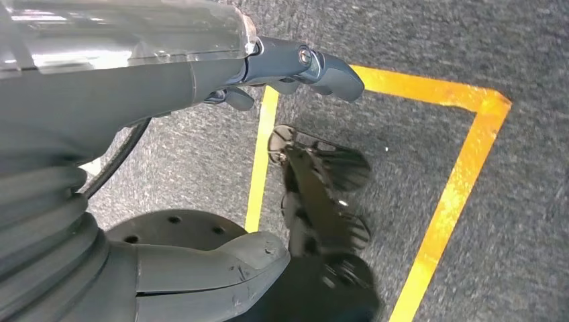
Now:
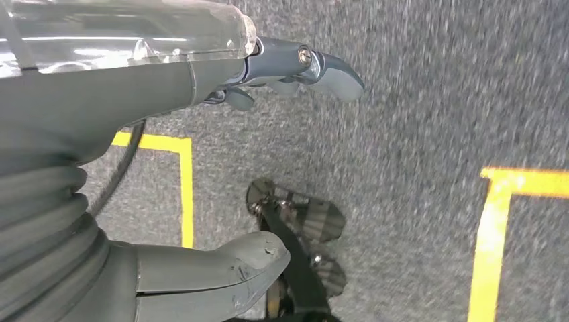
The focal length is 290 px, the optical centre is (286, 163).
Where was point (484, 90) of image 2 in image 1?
out of view
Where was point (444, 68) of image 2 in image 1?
out of view
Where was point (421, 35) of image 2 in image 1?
out of view
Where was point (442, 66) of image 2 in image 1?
out of view
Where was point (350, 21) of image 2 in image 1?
out of view
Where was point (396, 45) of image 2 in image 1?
out of view
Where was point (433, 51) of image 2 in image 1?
out of view
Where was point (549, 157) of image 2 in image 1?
out of view
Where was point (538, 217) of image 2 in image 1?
out of view
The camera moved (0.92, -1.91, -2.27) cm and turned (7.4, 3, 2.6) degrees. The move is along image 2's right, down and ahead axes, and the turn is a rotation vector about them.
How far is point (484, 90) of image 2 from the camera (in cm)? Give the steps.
Same point in image 1: out of view, so can't triangulate
Estimated depth ≈ 22.8 cm
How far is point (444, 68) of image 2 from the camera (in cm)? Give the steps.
Same point in image 1: out of view, so can't triangulate
Estimated depth ≈ 23.9 cm
